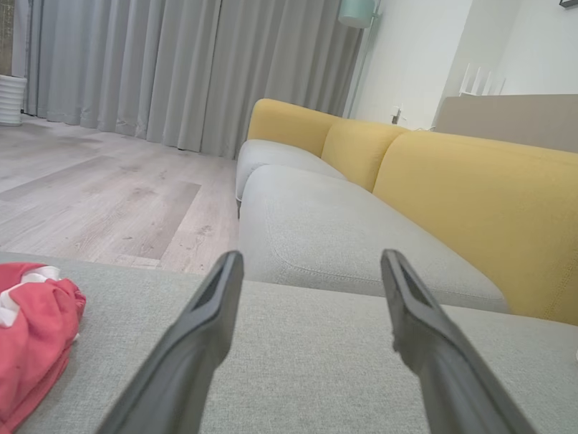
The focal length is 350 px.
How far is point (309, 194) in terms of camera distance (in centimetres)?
108.0

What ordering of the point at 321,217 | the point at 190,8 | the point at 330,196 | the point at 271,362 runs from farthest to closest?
the point at 190,8, the point at 330,196, the point at 321,217, the point at 271,362

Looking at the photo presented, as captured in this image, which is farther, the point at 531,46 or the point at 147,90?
the point at 147,90

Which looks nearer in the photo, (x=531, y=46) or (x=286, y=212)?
(x=286, y=212)

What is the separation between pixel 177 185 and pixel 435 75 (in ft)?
5.454

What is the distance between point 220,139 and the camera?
11.927 feet

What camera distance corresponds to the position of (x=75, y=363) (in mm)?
252

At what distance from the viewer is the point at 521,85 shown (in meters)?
1.659

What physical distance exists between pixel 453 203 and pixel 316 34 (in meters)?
2.967

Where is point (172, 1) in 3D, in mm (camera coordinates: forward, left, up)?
(3251, 1049, 1945)

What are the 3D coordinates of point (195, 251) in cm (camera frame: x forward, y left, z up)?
(137.3, 36.2, -13.4)

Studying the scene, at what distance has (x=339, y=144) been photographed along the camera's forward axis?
7.875 ft

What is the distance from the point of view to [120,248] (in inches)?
49.49

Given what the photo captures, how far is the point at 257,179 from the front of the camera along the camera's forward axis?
1.378 meters

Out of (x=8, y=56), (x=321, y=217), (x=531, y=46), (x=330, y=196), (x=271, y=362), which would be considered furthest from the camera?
(x=8, y=56)

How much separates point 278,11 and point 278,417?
3763mm

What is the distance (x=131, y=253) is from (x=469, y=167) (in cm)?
115.7

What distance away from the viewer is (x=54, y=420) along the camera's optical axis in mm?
207

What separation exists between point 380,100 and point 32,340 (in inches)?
110.56

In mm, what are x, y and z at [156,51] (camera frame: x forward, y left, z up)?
(3361, 1228, 1539)

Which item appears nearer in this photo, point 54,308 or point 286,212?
point 54,308

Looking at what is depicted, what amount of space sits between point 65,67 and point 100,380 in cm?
387.2

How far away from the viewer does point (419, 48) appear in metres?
2.234
